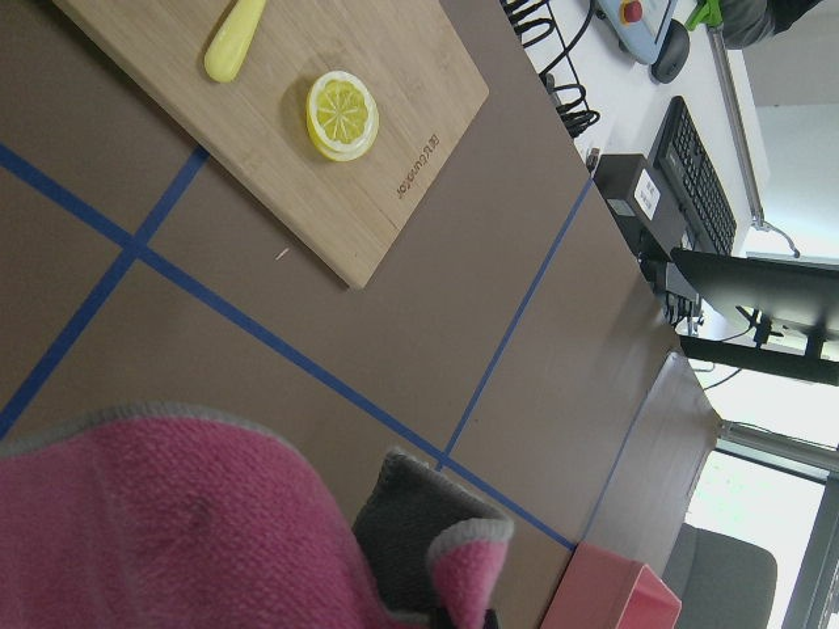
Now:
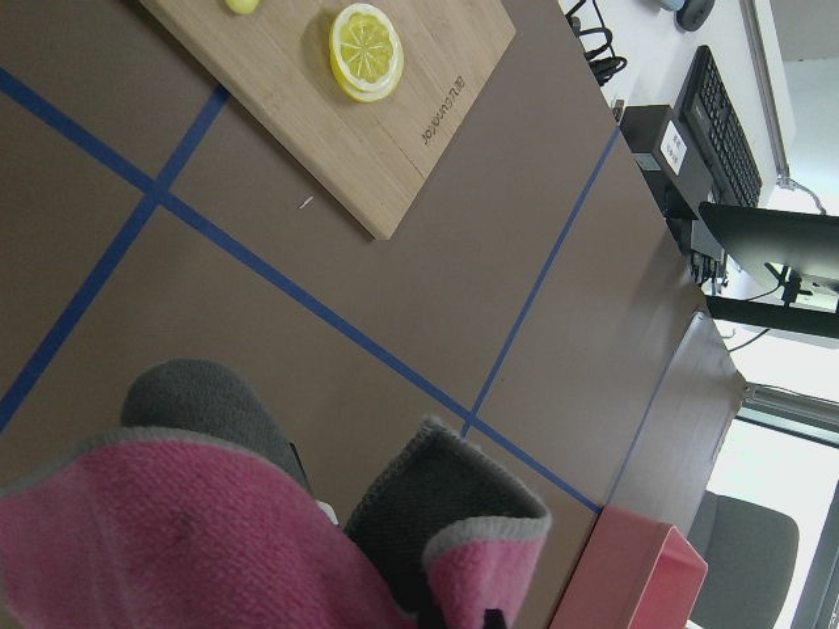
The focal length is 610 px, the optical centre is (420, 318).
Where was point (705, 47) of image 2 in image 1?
[679, 98]
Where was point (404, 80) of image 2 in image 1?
[379, 140]
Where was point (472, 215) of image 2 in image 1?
[446, 263]
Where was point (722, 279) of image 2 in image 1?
[698, 318]
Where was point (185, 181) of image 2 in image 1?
[163, 236]
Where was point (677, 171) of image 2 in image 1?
[650, 216]
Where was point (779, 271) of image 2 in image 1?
[750, 314]
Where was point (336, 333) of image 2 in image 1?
[309, 379]
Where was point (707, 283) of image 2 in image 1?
[682, 322]
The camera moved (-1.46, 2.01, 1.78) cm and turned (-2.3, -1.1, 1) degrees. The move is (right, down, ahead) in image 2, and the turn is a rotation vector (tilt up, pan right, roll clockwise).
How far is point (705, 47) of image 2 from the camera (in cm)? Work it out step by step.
Match in image 1: (679, 98)
Lens distortion: small
With the camera's turn undone = (679, 98) rotated by (2.3, 1.1, -1) degrees = (693, 63)
Shift in y = 63 − 47 = 16 px
Pixels from centre = 63 − 318 = -255 px
Depth = (focal length × move down − pixels from centre × move ahead) / shift = (610 × 2.01 − (-255) × 1.78) / 16 = (1226.1 − (-453.9)) / 16 = 1680 / 16 = 105.0 cm
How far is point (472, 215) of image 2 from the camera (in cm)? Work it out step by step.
Match in image 1: (446, 263)
Lens distortion: small
With the camera's turn undone = (446, 263) rotated by (2.3, 1.1, -1) degrees = (457, 238)
Shift in y = 238 − 215 = 23 px
Pixels from centre = 238 − 318 = -80 px
Depth = (focal length × move down − pixels from centre × move ahead) / shift = (610 × 2.01 − (-80) × 1.78) / 23 = (1226.1 − (-142.4)) / 23 = 1368.5 / 23 = 59.5 cm
